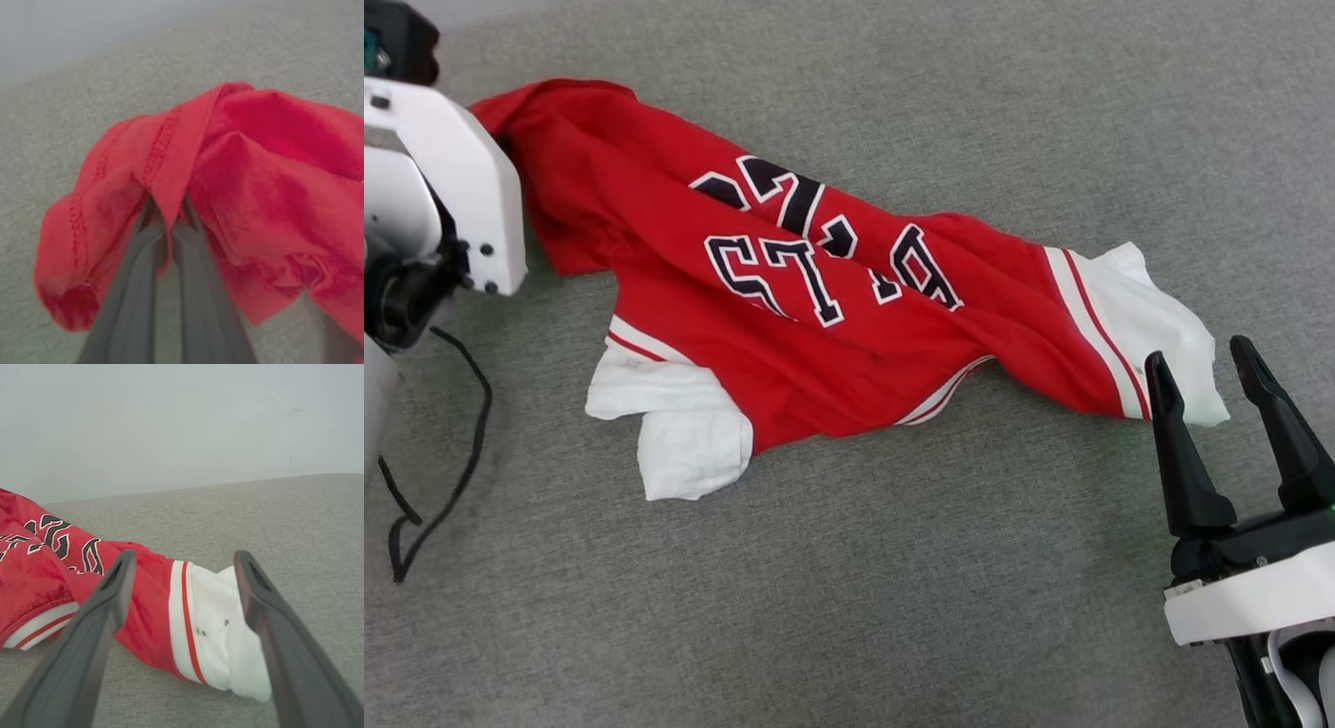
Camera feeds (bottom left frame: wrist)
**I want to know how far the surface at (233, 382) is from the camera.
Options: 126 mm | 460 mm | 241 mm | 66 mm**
460 mm

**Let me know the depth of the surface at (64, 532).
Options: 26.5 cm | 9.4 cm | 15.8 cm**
26.5 cm

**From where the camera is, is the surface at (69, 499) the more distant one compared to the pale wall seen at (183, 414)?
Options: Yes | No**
Yes

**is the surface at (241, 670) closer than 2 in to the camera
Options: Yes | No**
No

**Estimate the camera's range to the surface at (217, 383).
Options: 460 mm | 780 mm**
460 mm

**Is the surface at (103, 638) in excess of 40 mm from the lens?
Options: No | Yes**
Yes

